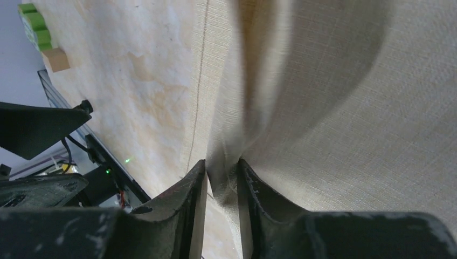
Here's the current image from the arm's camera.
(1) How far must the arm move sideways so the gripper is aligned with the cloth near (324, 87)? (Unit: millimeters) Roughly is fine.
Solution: 52 mm right
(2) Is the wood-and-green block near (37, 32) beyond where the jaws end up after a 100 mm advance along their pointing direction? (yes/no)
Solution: yes
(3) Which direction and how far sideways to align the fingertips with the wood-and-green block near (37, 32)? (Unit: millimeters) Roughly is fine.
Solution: 289 mm left
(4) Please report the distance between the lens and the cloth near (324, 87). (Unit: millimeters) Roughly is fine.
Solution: ~115 mm
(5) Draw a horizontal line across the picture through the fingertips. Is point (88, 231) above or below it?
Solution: below
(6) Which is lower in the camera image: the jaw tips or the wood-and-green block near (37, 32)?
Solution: the jaw tips
